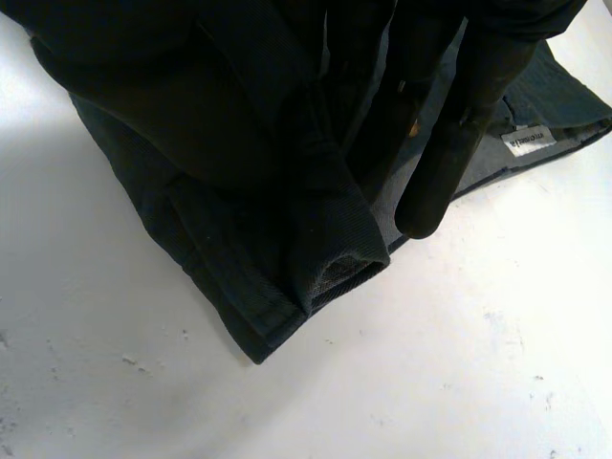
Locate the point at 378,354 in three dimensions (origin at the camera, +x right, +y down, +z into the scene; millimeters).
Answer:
(29, 49, 145)

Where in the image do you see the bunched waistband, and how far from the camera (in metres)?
[238,238], 0.098 metres

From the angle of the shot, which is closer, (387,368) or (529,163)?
(387,368)

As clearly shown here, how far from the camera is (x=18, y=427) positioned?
89 mm

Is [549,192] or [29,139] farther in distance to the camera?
[549,192]

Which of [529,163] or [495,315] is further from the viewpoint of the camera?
[529,163]

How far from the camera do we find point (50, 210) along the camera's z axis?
4.15 inches

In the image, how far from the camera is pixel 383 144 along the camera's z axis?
0.132 metres

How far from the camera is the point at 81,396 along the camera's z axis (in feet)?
0.315

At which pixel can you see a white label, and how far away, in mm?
(528, 141), 261 mm

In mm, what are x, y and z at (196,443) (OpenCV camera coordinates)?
(-30, 61, 105)

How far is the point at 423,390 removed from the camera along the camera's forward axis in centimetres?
15.1

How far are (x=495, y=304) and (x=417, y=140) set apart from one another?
0.095m

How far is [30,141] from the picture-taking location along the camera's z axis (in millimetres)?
108

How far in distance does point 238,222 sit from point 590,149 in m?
0.358

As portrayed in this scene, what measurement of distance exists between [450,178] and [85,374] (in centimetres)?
12.0

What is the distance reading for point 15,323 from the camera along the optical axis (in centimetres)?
9.4

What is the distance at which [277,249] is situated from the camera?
98 mm

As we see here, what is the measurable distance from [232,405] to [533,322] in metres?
0.172
